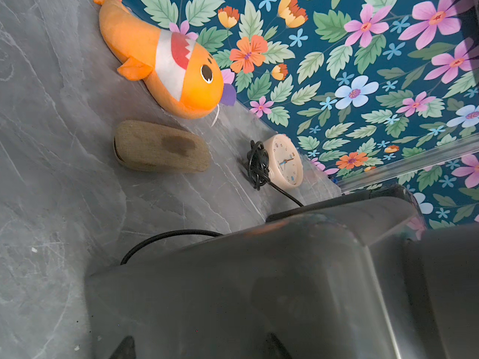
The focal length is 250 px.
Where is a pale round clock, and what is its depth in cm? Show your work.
Location: (284, 160)
Edges: (279, 133), (288, 188)
Size in pixels = sqrt((288 - 279)^2 + (188 - 133)^2) = 56 px
Physical size: about 13.1 cm
Distance = focal length * physical size / size in pixels = 250 * 13.1 / 56 = 58.5 cm
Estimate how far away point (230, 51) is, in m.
0.511
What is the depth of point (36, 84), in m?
0.297
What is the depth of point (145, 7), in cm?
44.7
